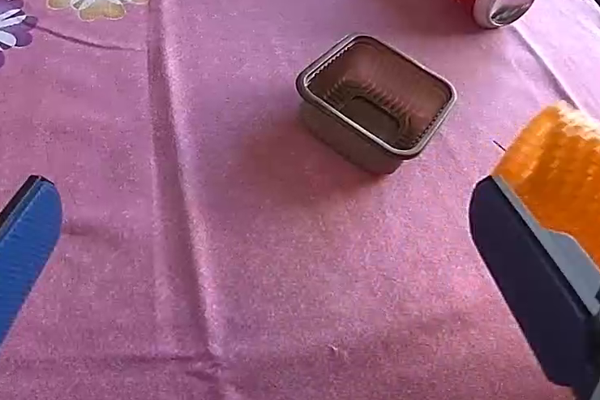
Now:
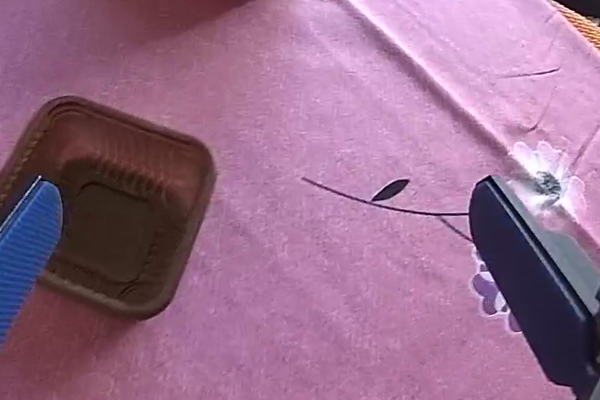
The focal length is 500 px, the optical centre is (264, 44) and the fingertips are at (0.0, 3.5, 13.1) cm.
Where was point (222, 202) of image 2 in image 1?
[442, 135]
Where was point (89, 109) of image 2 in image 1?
[380, 46]
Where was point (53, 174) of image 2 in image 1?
[331, 88]
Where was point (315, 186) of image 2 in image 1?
[501, 148]
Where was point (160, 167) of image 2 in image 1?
[411, 99]
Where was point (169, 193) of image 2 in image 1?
[411, 119]
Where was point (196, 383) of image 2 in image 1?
[403, 231]
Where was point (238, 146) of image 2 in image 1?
[457, 110]
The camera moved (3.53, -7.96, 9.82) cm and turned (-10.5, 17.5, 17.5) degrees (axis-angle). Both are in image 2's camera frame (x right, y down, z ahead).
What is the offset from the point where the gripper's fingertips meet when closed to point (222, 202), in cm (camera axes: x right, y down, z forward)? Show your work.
Match in image 1: (442, 135)
Lens distortion: small
Without the rotation = (442, 135) rotated by (10.5, -17.5, -17.5) degrees = (287, 9)
Parallax in y = 9 - 202 = -193 px
Pixels from centre = 9 - 44 = -35 px
Depth = (focal length · move down - pixels from centre · move ahead) / parallax = (500 · (-7.96) - (-35) · 9.82) / (-193) = (-3980 - (-343.7)) / (-193) = -3636.3 / (-193) = 18.8 cm
Right of the camera ≈ -1.6 cm
Down from the camera ≈ 6.2 cm
Offset = (right, down, depth) - fingertips = (-1.6, 6.2, 18.8) - (0.0, 3.5, 13.1) = (-1.6, 2.7, 5.7) cm
Is that point where the fingertips would close? no
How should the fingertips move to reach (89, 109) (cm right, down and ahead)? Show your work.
Match in image 1: (380, 46)
Lens distortion: small
Without the rotation = (380, 46) rotated by (10.5, -17.5, -17.5) degrees = (209, -57)
Parallax in y = -57 - 109 = -166 px
Pixels from centre = -57 - 44 = -101 px
Depth = (focal length · move down - pixels from centre · move ahead) / parallax = (500 · (-7.96) - (-101) · 9.82) / (-166) = (-3980 - (-991.82)) / (-166) = -2988.18 / (-166) = 18.0 cm
Right of the camera ≈ -6.6 cm
Down from the camera ≈ 2.5 cm
Offset = (right, down, depth) - fingertips = (-6.6, 2.5, 18.0) - (0.0, 3.5, 13.1) = (-6.6, -1.0, 4.9) cm
Is that point where the fingertips would close? no
